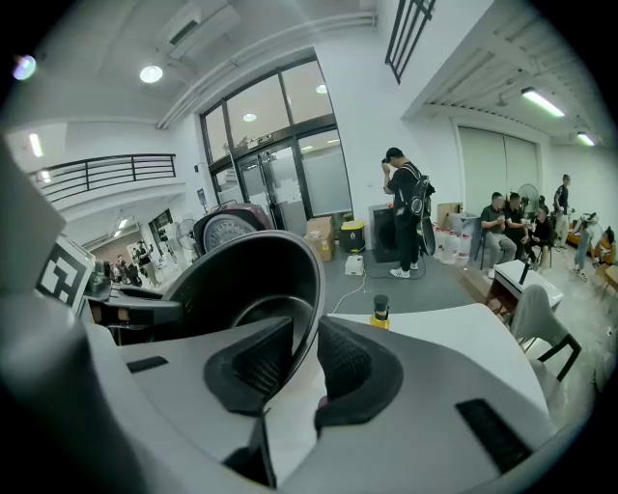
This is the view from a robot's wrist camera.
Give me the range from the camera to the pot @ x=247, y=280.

Depth: 20.3 cm.

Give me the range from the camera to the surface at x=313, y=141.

Depth: 266.6 cm.

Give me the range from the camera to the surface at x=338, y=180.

Depth: 283.6 cm.

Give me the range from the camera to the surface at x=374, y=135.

Depth: 212.3 cm.

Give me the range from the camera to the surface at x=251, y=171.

Depth: 320.6 cm.

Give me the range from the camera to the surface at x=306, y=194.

Depth: 309.9 cm.

